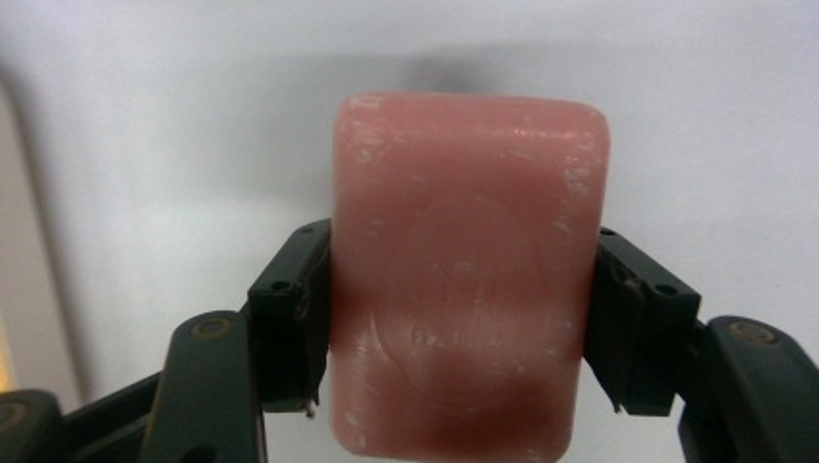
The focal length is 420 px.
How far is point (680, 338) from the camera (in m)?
0.07
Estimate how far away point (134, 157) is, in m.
0.12
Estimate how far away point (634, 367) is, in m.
0.07
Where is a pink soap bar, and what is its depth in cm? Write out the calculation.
Pixel: (470, 170)
Edge pixels: (333, 275), (590, 281)
Size in pixels = sqrt((590 - 333)^2 + (281 - 275)^2) = 257 px
True size: about 4.7 cm
Depth = focal length * true size / size in pixels = 420 * 4.7 / 257 = 7.7 cm
